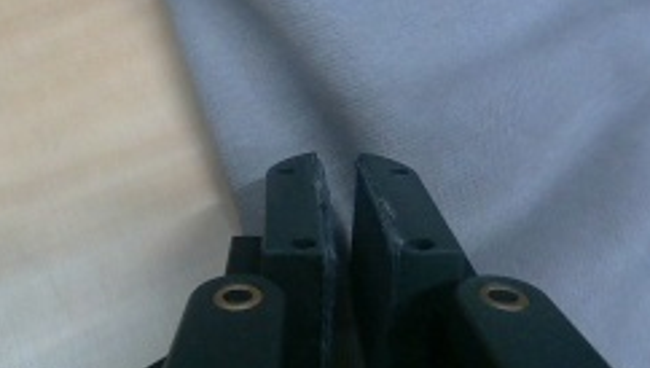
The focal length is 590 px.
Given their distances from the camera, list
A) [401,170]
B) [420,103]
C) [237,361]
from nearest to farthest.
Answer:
[237,361], [401,170], [420,103]

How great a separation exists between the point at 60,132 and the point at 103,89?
14 mm

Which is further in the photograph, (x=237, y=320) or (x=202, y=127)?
(x=202, y=127)

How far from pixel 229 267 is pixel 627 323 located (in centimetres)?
6.5

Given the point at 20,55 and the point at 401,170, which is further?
the point at 20,55

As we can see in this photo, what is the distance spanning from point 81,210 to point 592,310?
95 mm

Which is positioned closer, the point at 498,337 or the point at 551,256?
the point at 498,337

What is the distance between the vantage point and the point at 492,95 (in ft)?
0.401

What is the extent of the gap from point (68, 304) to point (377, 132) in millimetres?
66

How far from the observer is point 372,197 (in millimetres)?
89

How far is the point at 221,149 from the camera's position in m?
0.113

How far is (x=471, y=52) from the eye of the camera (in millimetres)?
130

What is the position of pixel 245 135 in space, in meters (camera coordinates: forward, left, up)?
(0.109, 0.015, 0.009)

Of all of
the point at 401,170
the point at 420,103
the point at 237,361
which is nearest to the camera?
the point at 237,361

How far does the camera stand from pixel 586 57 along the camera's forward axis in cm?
13.5

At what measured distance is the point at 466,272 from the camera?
0.078 m

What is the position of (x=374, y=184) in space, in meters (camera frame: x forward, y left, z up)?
(0.092, -0.008, 0.000)

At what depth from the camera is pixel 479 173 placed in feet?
0.359

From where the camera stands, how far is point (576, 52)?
0.136 m

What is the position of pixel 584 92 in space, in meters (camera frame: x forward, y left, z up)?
(0.128, -0.055, 0.019)

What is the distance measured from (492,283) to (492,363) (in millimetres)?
15

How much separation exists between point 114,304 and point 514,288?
70mm

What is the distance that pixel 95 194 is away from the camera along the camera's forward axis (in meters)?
0.115
